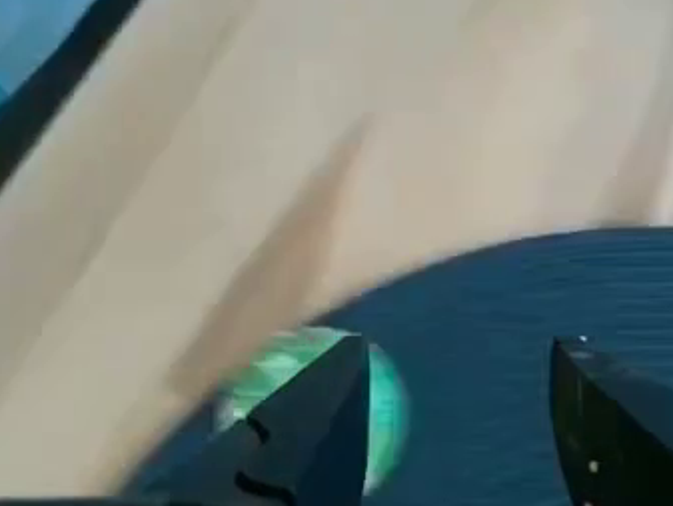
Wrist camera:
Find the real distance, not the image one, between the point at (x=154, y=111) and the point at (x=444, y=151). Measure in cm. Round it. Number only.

12

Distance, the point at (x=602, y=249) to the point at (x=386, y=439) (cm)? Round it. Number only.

9

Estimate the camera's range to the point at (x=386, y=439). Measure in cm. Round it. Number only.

18

